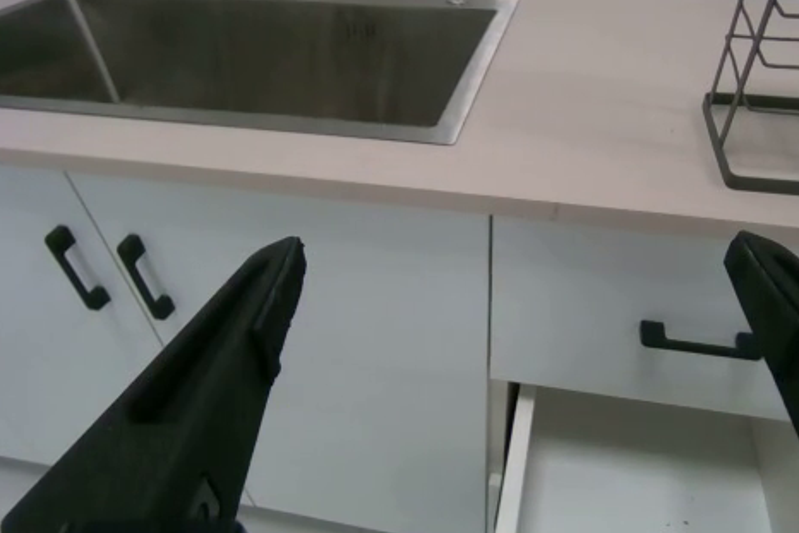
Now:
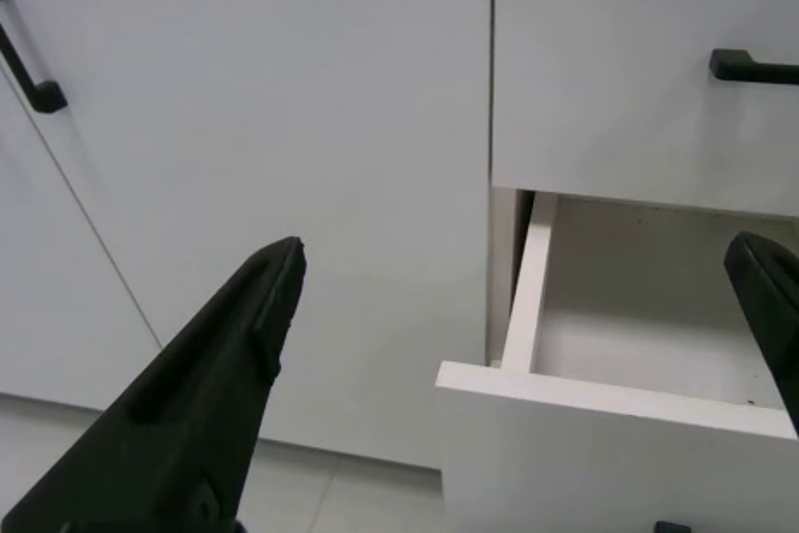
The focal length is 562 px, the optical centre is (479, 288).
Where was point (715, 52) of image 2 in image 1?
[643, 322]
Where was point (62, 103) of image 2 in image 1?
[171, 309]
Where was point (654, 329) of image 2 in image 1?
[616, 454]
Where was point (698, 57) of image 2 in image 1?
[632, 323]
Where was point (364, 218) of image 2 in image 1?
[395, 390]
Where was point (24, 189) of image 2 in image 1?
[131, 352]
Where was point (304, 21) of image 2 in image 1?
[358, 284]
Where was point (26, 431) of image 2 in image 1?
hidden
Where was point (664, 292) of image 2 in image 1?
[626, 418]
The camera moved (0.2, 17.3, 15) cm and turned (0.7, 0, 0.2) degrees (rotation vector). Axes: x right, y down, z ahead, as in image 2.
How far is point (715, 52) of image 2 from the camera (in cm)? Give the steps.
In image 1: (643, 322)
Lens distortion: small
Corrected for the turn = (643, 322) rotated by (-0.7, 0, -0.2) degrees = (643, 328)
Parallax in y = 328 − 52 = 276 px
Pixels from centre = 328 − 288 = 40 px
Depth = (focal length × move down − pixels from centre × move ahead) / parallax = (562 × 17.3 − 40 × 15) / 276 = (9722.6 − 600) / 276 = 9122.6 / 276 = 33.1 cm
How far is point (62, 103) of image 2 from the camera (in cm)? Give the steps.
In image 1: (171, 309)
Lens distortion: small
Corrected for the turn = (171, 309) rotated by (-0.7, 0, -0.2) degrees = (171, 317)
Parallax in y = 317 − 103 = 214 px
Pixels from centre = 317 − 288 = 29 px
Depth = (focal length × move down − pixels from centre × move ahead) / parallax = (562 × 17.3 − 29 × 15) / 214 = (9722.6 − 435) / 214 = 9287.6 / 214 = 43.4 cm
